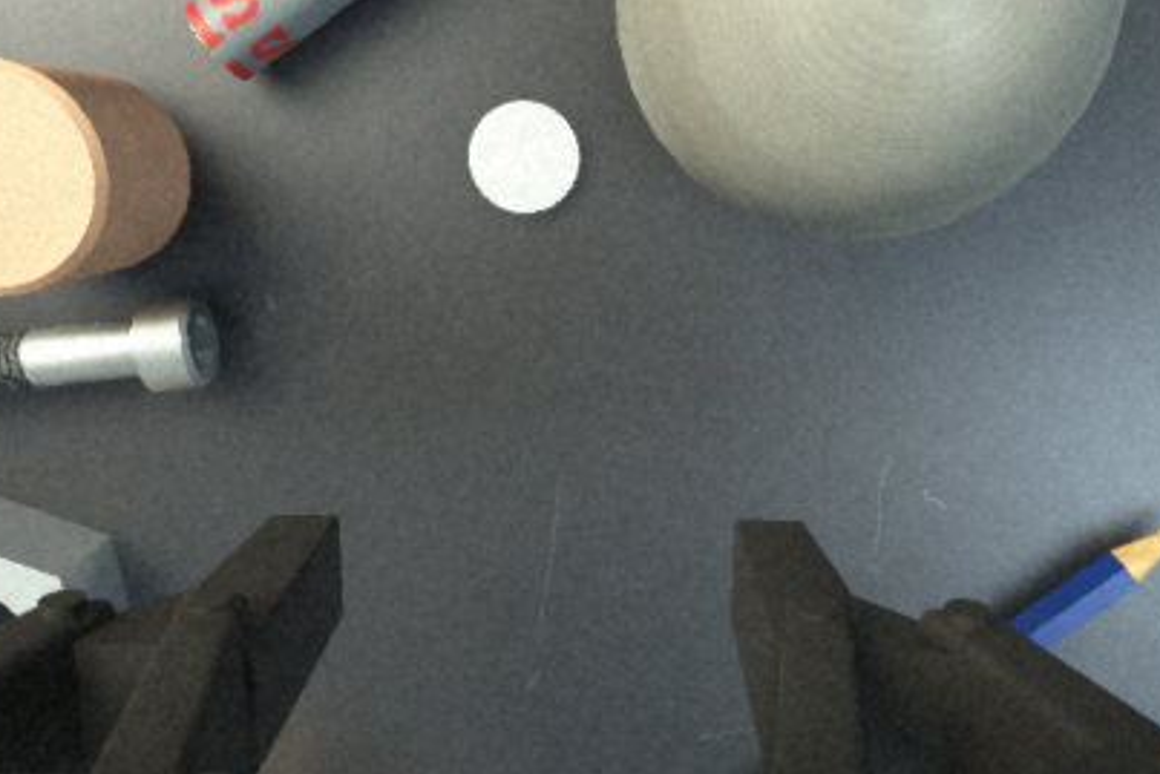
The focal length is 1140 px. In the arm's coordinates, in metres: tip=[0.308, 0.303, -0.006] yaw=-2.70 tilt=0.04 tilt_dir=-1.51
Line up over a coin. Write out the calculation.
Coin: pixel (525, 156)
Going straight down, the gripper lands at: (553, 460)
Error right in the picture ≈ -0.004 m
Error up in the picture ≈ 0.053 m
Picture right, in the arm's axes = (cos(yaw), sin(yaw)) = (cos(-2.70), sin(-2.70)) = (-0.904, -0.427)
Picture up, in the arm's axes = (-sin(yaw), cos(yaw)) = (0.427, -0.904)
Move = error right × picture right + error up × picture up = -0.004 × (-0.904, -0.427) + 0.053 × (0.427, -0.904) = (0.026, -0.046) m
Goal = tip + move = (0.308, 0.303) + (0.026, -0.046) = (0.334, 0.257) m
Length of the move = √(0.026² + (-0.046)²) = 0.053 m
Lined up to begin with (within 0.02 m)? 0.053 ≥ 0.02, so no
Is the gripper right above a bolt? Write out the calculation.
Bolt: pixel (50, 358)
Going straight down, the gripper lands at: (553, 460)
Error right in the picture ≈ -0.081 m
Error up in the picture ≈ 0.020 m
Picture right, in the arm's axes = (cos(yaw), sin(yaw)) = (cos(-2.70), sin(-2.70)) = (-0.904, -0.427)
Picture up, in the arm's axes = (-sin(yaw), cos(yaw)) = (0.427, -0.904)
Move = error right × picture right + error up × picture up = -0.081 × (-0.904, -0.427) + 0.020 × (0.427, -0.904) = (0.082, 0.017) m
Goal = tip + move = (0.308, 0.303) + (0.082, 0.017) = (0.390, 0.320) m
Length of the move = √(0.082² + 0.017²) = 0.084 m
Lined up (within 0.02 m)? 0.084 ≥ 0.02, so no
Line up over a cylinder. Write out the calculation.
Cylinder: pixel (27, 174)
Going straight down, the gripper lands at: (553, 460)
Error right in the picture ≈ -0.071 m
Error up in the picture ≈ 0.050 m
Picture right, in the arm's axes = (cos(yaw), sin(yaw)) = (cos(-2.70), sin(-2.70)) = (-0.904, -0.427)
Picture up, in the arm's axes = (-sin(yaw), cos(yaw)) = (0.427, -0.904)
Move = error right × picture right + error up × picture up = -0.071 × (-0.904, -0.427) + 0.050 × (0.427, -0.904) = (0.086, -0.015) m
Goal = tip + move = (0.308, 0.303) + (0.086, -0.015) = (0.394, 0.288) m
Length of the move = √(0.086² + (-0.015)²) = 0.087 m
Lined up to begin with (within 0.02 m)? 0.087 ≥ 0.02, so no
